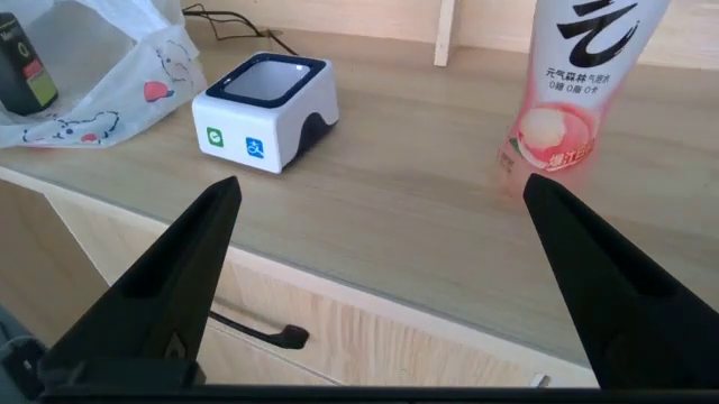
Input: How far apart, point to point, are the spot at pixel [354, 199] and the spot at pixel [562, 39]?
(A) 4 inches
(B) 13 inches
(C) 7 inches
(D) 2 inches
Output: (C) 7 inches
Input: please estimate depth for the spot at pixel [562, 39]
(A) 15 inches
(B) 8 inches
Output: (B) 8 inches
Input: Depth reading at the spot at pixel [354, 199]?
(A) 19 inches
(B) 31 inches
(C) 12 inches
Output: (C) 12 inches
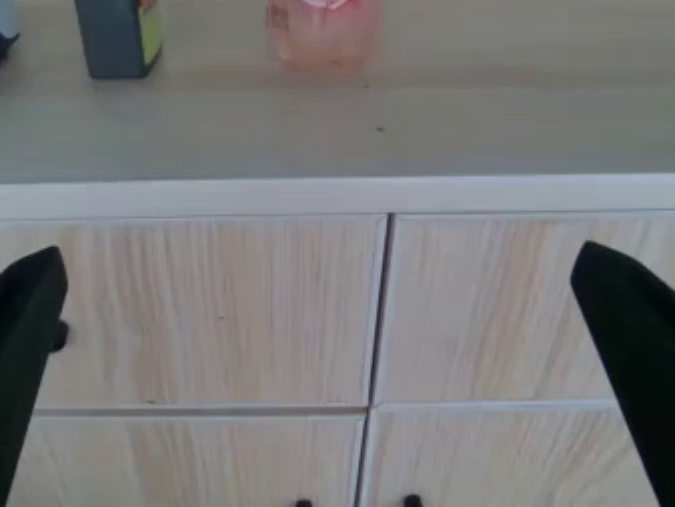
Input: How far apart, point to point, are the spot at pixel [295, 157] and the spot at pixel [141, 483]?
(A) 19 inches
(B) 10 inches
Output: (B) 10 inches
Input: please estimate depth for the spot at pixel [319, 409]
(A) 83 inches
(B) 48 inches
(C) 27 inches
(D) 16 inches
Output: (D) 16 inches
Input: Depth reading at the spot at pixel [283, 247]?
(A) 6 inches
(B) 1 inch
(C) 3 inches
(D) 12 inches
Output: (D) 12 inches
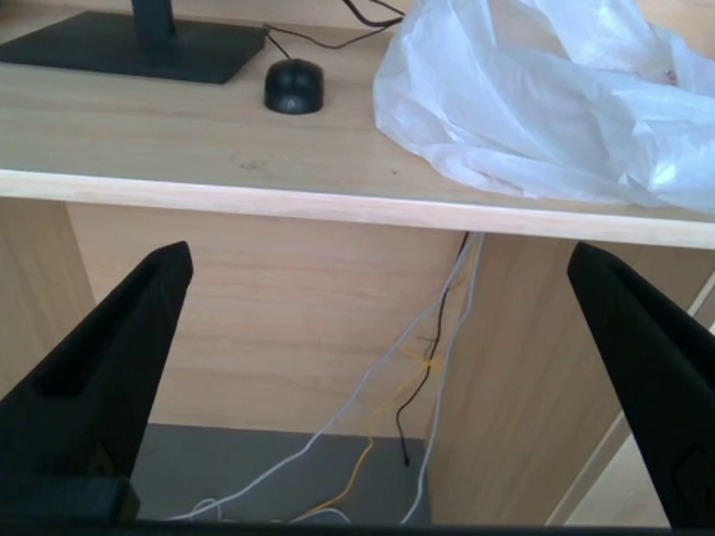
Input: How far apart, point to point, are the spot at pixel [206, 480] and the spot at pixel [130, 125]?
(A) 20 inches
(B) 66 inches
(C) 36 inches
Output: (C) 36 inches
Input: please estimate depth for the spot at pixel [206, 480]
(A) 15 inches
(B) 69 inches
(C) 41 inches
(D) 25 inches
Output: (C) 41 inches
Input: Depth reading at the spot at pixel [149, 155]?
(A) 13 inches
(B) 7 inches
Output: (A) 13 inches
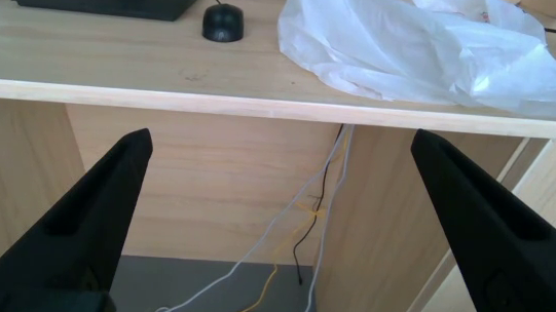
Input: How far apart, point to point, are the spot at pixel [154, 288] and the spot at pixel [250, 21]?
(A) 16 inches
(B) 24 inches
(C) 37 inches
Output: (C) 37 inches
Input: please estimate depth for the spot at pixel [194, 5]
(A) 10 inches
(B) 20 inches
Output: (B) 20 inches
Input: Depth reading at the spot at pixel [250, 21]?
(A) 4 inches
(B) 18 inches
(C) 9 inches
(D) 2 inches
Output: (B) 18 inches
